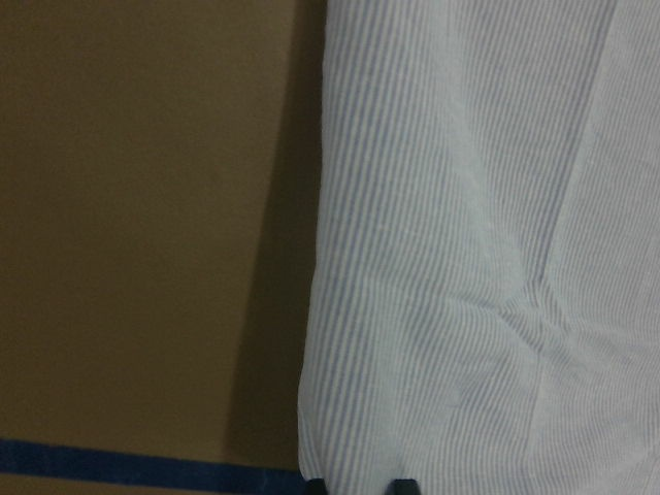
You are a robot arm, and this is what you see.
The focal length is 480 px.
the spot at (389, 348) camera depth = 14.8 cm
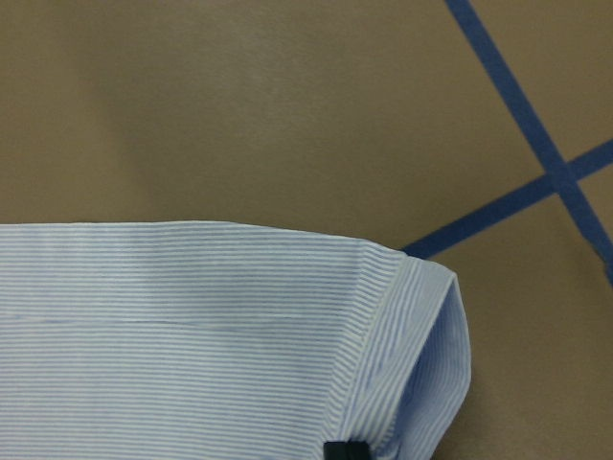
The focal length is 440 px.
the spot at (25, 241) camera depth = 23.2 cm
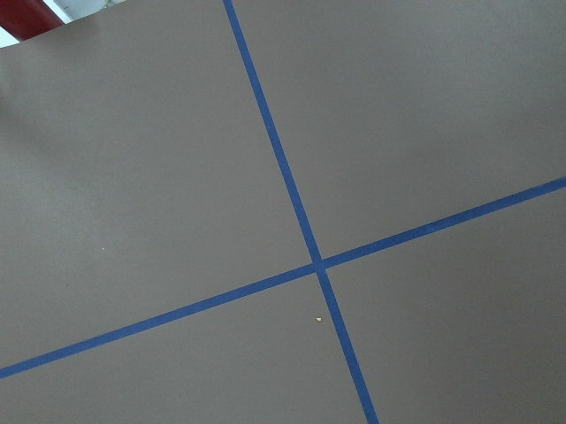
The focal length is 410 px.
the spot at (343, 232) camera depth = 42.6 cm
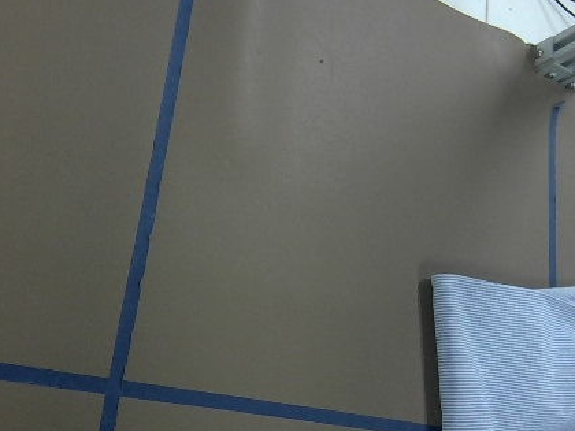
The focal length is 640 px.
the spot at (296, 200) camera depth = 49.3 cm
